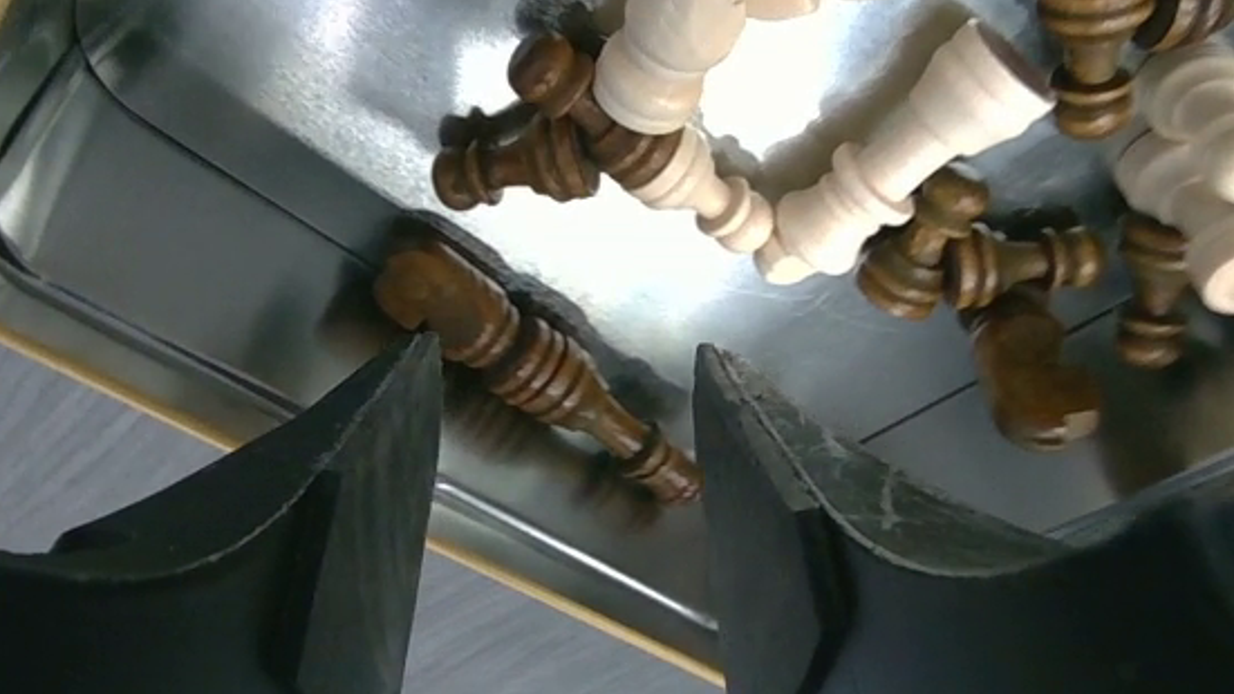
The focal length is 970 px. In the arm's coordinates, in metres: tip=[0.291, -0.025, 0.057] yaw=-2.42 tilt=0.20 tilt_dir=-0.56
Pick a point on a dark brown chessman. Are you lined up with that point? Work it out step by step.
Dark brown chessman: at (437, 294)
Where the gripper would land: (574, 201)
Error right in the image ~ -0.024 m
Error up in the image ~ -0.012 m
Image right, in the arm's axes = (cos(yaw), sin(yaw)) = (cos(-2.42), sin(-2.42)) = (-0.751, -0.661)
Image up, in the arm's axes = (-sin(yaw), cos(yaw)) = (0.661, -0.751)
Move = error right * image right + error up * image up = -0.024 * (-0.751, -0.661) + (-0.012) * (0.661, -0.751) = (0.010, 0.025) m
New position = tip + move = (0.291, -0.025) + (0.010, 0.025) = (0.301, 0.000) m
Length of the move = sqrt(0.010**2 + 0.025**2) = 0.027 m
Lined up (within 0.02 m)? 0.027 >= 0.02, so no
